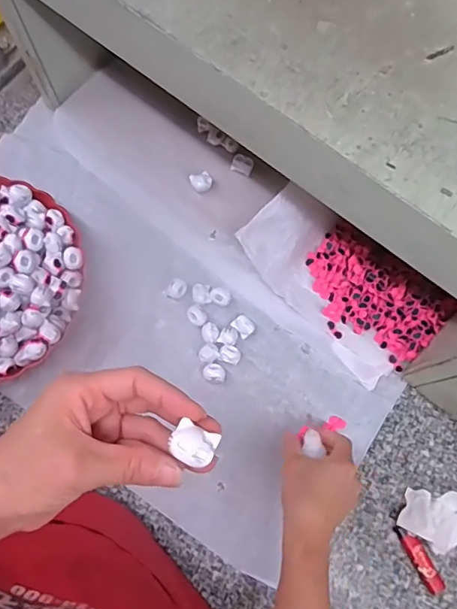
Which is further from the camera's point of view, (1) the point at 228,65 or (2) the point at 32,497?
(1) the point at 228,65

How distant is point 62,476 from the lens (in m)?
0.231

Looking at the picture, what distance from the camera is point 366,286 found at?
22.57 inches

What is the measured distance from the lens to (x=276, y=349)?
0.582 m

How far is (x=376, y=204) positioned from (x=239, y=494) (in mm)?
361

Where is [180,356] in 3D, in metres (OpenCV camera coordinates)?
(-0.057, 0.062, 0.569)

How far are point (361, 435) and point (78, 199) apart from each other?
1.493ft

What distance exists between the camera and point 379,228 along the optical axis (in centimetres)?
34.6

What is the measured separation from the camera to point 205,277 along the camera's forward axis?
23.33 inches

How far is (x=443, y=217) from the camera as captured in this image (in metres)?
0.318

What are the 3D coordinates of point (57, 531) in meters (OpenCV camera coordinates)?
(-0.132, 0.175, 0.358)

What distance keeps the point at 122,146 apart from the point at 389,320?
0.395 m

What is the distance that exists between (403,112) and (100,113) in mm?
426

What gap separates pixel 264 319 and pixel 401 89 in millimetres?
310

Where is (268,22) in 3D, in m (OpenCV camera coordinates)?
(0.028, -0.196, 0.348)

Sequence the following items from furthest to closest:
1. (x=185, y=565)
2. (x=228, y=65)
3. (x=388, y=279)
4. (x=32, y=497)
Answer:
(x=388, y=279)
(x=185, y=565)
(x=228, y=65)
(x=32, y=497)

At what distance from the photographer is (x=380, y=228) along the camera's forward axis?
13.62 inches

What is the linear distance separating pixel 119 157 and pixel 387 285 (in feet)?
1.216

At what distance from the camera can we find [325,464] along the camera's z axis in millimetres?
460

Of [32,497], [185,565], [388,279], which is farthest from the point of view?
[388,279]

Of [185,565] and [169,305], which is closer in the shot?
[185,565]

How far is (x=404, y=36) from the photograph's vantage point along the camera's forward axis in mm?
348

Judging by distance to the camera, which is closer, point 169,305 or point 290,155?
point 290,155
